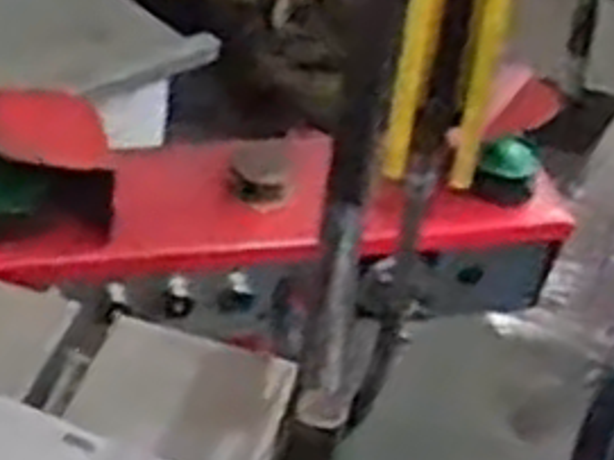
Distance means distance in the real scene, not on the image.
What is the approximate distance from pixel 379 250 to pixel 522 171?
0.720ft

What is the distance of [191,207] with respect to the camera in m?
1.302

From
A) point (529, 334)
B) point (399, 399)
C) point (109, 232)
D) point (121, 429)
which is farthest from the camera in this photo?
point (399, 399)

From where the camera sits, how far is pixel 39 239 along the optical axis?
126.8 cm

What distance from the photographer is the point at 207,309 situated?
1.393 m

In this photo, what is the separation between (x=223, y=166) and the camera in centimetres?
133.2

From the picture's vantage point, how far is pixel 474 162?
56.12 inches

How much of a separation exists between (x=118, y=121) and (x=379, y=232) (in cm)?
135.1

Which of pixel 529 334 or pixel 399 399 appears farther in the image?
pixel 399 399

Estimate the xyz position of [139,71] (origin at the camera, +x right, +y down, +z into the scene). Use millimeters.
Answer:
(-287, -271, 2541)

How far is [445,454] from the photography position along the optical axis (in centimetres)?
195.7

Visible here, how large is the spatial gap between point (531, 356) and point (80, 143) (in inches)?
26.22

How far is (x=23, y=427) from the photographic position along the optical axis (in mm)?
683

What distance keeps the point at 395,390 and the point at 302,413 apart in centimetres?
106.7

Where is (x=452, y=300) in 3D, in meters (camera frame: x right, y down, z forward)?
(0.141, 0.068, 1.452)

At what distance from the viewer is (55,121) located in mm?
1282

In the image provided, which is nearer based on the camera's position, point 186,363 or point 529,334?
point 186,363

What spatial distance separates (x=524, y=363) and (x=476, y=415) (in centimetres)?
15.1

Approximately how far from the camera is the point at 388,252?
4.363ft

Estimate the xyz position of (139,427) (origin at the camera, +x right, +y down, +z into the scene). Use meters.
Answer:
(-0.091, 0.107, 0.804)

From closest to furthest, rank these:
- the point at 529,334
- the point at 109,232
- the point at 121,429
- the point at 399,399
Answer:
1. the point at 121,429
2. the point at 109,232
3. the point at 529,334
4. the point at 399,399

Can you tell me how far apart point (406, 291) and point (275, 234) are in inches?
5.68
